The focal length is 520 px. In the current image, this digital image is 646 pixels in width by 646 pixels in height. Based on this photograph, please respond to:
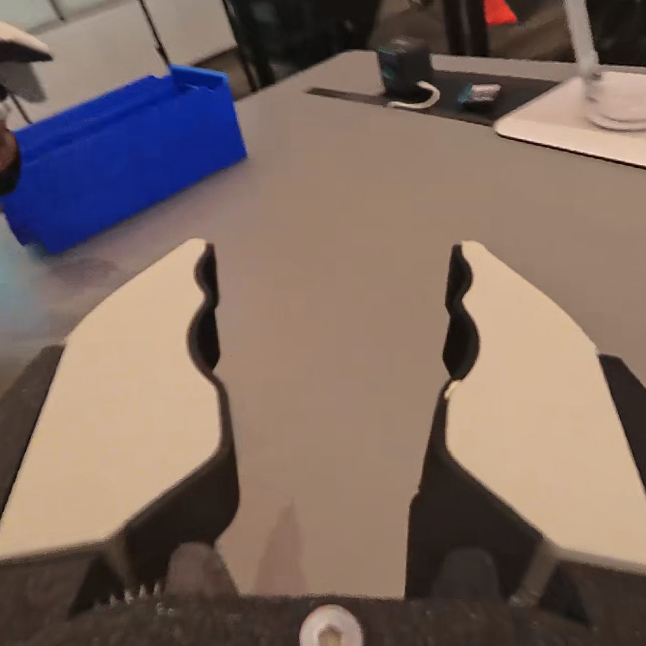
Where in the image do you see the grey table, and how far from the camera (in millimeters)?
[554, 266], 346 millimeters

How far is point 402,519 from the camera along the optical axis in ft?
0.82

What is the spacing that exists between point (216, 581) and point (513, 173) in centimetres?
46.1

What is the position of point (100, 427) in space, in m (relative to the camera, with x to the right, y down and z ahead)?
(-0.032, 0.015, 0.077)

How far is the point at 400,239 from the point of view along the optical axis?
42.3cm

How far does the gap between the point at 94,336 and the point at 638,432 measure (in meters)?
0.09

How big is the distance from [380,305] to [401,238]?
0.08 meters

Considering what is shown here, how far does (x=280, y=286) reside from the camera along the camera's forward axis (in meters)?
0.42

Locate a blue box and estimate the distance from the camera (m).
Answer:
[126,159], 0.579 m

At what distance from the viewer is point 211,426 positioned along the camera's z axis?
0.08 metres

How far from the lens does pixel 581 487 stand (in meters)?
0.07

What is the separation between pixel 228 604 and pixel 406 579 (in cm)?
19.8

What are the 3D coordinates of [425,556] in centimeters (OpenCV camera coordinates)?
(4.6, 10.0, 23.4)

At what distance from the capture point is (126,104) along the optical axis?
0.74 meters

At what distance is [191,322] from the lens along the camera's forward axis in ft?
0.32

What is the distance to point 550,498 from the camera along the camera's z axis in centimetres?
6.8
